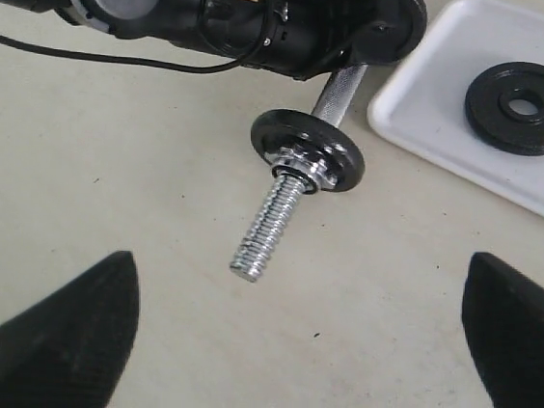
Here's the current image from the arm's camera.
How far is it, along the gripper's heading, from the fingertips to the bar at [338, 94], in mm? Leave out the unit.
267

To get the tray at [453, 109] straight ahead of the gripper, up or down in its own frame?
down

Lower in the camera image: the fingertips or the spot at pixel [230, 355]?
the spot at pixel [230, 355]

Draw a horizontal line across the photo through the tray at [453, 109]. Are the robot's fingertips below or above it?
below

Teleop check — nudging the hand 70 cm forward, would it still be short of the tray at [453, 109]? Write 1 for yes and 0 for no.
0

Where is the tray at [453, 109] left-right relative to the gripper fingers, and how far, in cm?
right 13.7

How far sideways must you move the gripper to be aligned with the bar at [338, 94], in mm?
right 28

